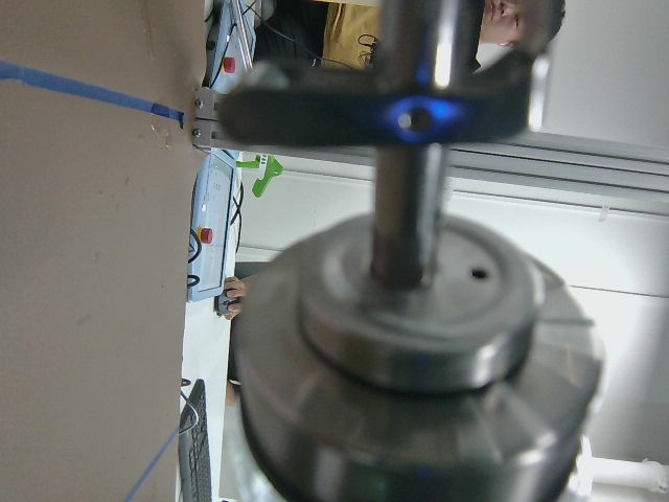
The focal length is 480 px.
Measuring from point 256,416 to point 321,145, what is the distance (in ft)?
0.199

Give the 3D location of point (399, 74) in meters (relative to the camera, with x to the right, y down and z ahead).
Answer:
(0.012, -0.034, 0.093)

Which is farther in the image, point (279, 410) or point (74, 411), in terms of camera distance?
point (74, 411)

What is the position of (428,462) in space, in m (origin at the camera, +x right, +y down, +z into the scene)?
(0.018, 0.041, 0.092)

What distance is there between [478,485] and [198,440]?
1.107m

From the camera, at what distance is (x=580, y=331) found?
115mm

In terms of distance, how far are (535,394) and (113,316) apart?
15.89 inches

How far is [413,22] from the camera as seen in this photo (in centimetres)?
8.9

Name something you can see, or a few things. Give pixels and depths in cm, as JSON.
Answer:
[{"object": "blurred metal collar", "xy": [418, 345], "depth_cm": 9.9}]

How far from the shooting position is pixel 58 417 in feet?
1.177

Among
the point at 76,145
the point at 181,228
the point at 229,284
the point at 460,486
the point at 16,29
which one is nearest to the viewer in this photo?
the point at 460,486

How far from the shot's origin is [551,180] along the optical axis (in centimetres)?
55.3

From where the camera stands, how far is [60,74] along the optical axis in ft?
1.027

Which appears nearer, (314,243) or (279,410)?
(279,410)

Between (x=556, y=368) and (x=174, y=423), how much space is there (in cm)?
62.0

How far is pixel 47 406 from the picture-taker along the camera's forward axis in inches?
13.53

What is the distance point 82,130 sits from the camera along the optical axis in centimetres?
34.6

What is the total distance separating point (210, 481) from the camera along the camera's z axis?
1.249m
